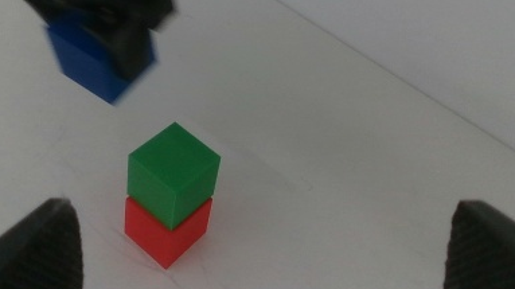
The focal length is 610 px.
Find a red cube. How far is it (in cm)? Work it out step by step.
Location: (164, 243)
Edge pixels: (125, 233), (203, 233)
Size in pixels = 203 - 125 = 78 px
Real size ≈ 6.5 cm
Depth = focal length * real size / size in pixels = 610 * 6.5 / 78 = 50.8 cm
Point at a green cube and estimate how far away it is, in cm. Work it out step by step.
Location: (174, 166)
Edge pixels: (144, 206), (199, 141)
Size in pixels = sqrt((199 - 144)^2 + (206 - 141)^2) = 85 px
Real size ≈ 6.6 cm
Depth = focal length * real size / size in pixels = 610 * 6.6 / 85 = 47.4 cm
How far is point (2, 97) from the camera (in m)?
0.60
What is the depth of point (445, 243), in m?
0.57
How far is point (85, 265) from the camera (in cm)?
49.1
